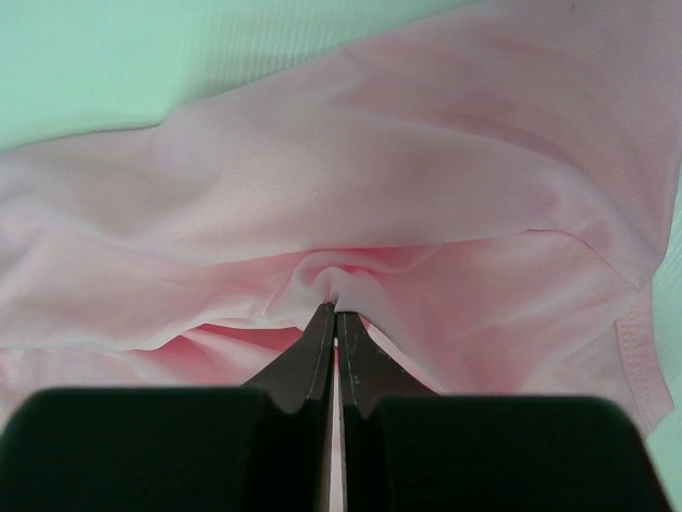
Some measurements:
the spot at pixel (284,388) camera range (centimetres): 8
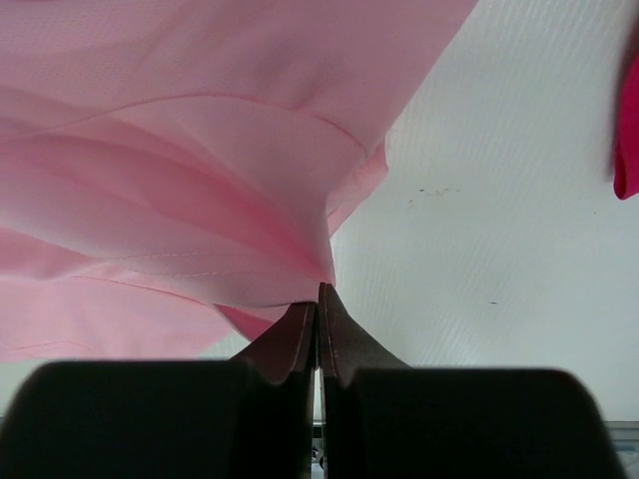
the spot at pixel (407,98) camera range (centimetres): 16
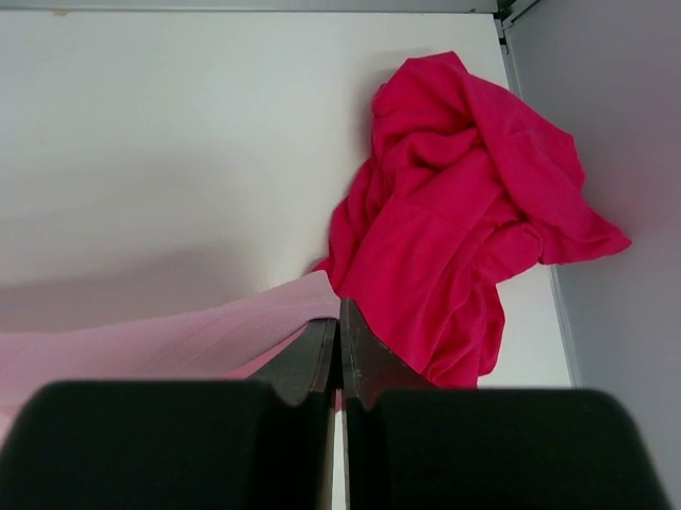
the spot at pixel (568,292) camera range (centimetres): 50
